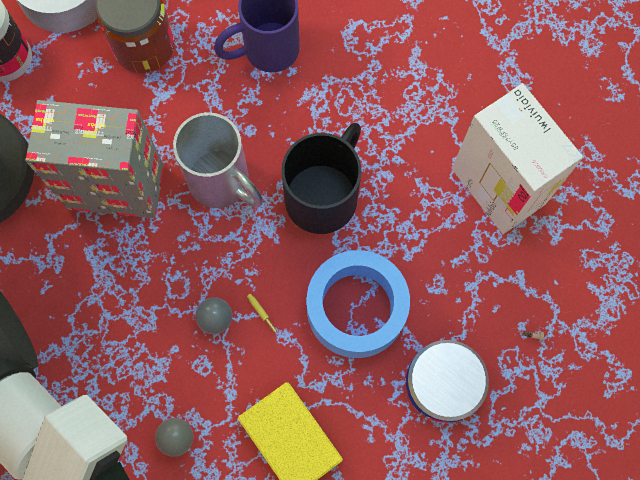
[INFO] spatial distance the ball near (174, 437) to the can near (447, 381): 28.9 cm
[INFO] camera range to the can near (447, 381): 99.3 cm
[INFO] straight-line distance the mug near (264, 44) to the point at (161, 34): 11.6 cm
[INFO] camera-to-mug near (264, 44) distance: 105.1 cm
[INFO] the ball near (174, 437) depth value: 97.3 cm
